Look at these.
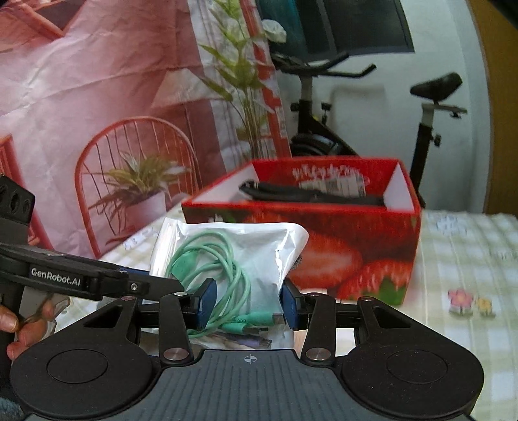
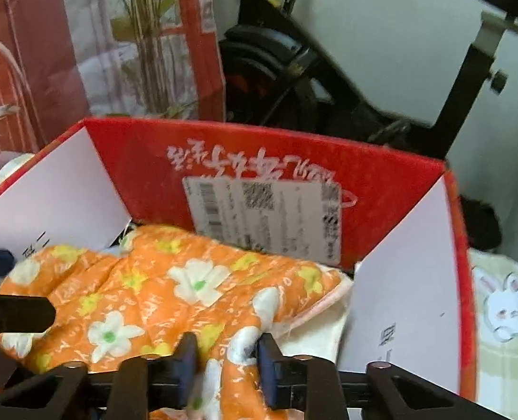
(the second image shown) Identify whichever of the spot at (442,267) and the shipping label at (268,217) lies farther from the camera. The shipping label at (268,217) is more distant.
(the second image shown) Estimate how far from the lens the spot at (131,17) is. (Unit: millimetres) Estimated at 619mm.
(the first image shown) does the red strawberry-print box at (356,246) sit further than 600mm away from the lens No.
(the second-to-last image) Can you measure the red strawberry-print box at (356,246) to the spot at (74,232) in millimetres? Best guess: 661mm.
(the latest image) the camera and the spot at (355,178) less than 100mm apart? No.
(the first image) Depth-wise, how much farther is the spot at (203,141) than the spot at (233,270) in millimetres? 633mm more distance.
